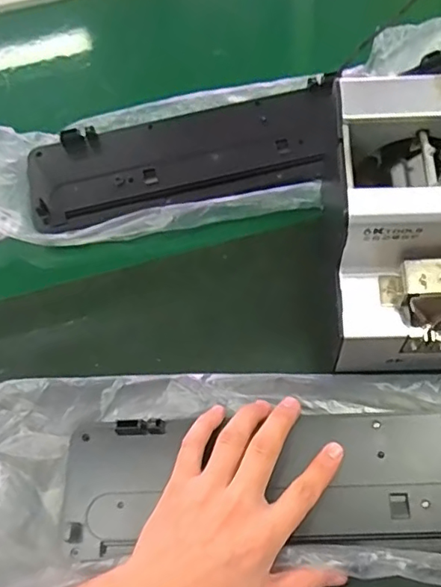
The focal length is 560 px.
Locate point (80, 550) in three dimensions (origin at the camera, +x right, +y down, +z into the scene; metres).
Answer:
(-0.102, 0.188, 0.405)

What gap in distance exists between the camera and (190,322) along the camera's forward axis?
0.514 m

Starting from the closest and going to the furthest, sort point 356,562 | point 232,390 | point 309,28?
point 356,562 → point 232,390 → point 309,28

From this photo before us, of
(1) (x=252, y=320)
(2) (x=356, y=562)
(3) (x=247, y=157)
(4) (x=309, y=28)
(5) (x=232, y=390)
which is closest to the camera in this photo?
(2) (x=356, y=562)

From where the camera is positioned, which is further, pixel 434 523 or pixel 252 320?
pixel 252 320

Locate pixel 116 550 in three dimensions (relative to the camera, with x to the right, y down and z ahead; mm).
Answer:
(-76, 189, 407)

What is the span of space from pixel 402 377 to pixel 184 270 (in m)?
0.214

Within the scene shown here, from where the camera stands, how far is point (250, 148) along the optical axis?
1.857 ft

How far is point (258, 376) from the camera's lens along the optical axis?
1.517 ft

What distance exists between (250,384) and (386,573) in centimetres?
17.4

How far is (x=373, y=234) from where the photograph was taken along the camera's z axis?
37.8 cm

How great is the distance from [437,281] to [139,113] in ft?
1.203

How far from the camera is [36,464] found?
0.442 metres

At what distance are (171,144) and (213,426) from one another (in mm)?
292

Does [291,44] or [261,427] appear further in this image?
[291,44]

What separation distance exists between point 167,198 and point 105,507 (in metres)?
0.281

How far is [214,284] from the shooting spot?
51.9 centimetres

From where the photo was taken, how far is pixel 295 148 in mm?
560

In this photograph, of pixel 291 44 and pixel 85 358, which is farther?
pixel 291 44

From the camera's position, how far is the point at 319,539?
0.390 m

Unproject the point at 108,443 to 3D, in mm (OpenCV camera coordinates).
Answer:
(-87, 117, 438)

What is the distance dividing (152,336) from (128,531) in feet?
0.560

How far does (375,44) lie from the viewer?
0.582 metres
